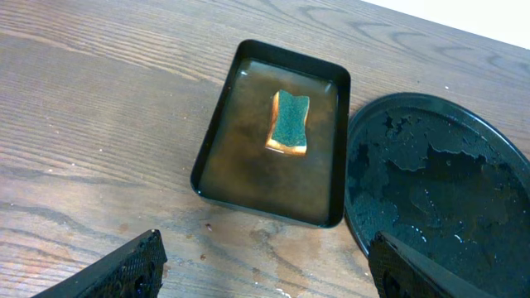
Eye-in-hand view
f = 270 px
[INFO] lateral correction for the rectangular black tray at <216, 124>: left
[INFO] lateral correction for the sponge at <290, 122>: right
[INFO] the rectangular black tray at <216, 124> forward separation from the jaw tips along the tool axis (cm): 28.7
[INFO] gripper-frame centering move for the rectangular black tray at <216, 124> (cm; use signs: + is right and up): -7.2, -6.4
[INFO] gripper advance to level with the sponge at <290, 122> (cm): 28.9
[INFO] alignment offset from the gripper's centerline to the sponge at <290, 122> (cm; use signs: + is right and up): 3.2, -6.2
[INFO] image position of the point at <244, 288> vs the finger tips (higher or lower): lower
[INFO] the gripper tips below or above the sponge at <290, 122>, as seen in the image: below
